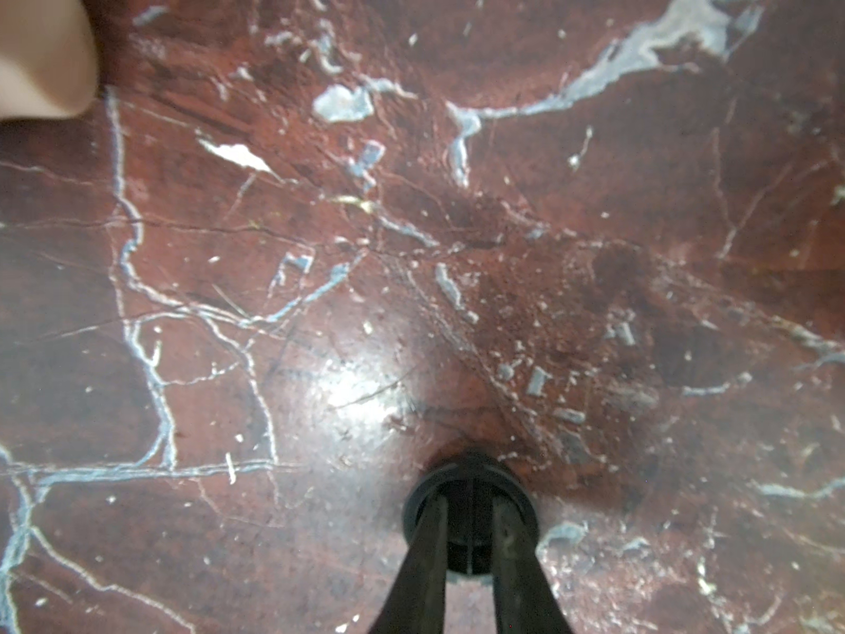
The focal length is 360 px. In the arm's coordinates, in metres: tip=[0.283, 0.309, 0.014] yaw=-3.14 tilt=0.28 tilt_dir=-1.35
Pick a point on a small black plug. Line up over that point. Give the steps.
Small black plug: pixel (471, 483)
Going straight down, the gripper lands at: (469, 513)
Gap right in the picture ≈ 0.000 m
Gap up in the picture ≈ 0.008 m
Picture right, in the arm's axes = (cos(yaw), sin(yaw)) = (cos(-3.14), sin(-3.14)) = (-1.000, -0.002)
Picture up, in the arm's axes = (-sin(yaw), cos(yaw)) = (0.002, -1.000)
Move = gap right × picture right + gap up × picture up = 0.000 × (-1.000, -0.002) + 0.008 × (0.002, -1.000) = (0.000, -0.008) m
Goal = tip + move = (0.283, 0.309) + (0.000, -0.008) = (0.283, 0.301) m
Distance to move = √(0.000² + (-0.008)²) = 0.008 m
Lined up to begin with (within 0.02 m)? 0.008 < 0.02, so yes
